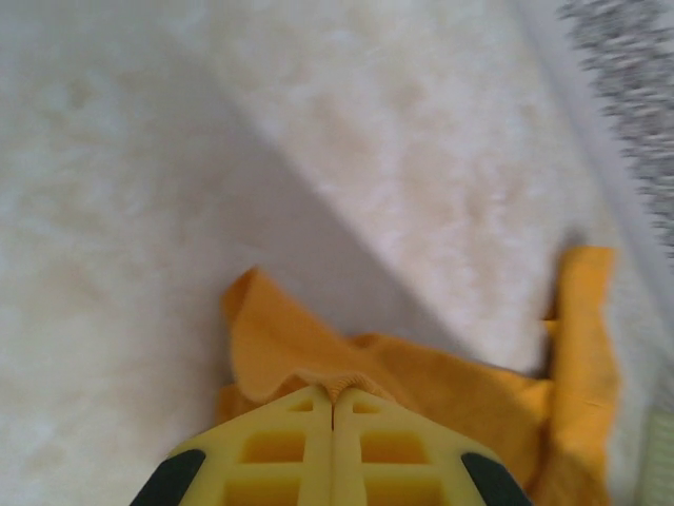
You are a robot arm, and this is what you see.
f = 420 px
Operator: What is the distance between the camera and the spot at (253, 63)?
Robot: Approximately 238 millimeters
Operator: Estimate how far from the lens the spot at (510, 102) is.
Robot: Approximately 398 millimeters
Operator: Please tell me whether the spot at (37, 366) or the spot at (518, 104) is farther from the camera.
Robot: The spot at (518, 104)
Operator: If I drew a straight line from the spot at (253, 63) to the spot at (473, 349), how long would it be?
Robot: Approximately 270 millimeters
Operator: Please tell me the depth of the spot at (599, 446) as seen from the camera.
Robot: Approximately 423 millimeters
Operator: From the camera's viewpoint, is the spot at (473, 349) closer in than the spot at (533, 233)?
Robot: Yep
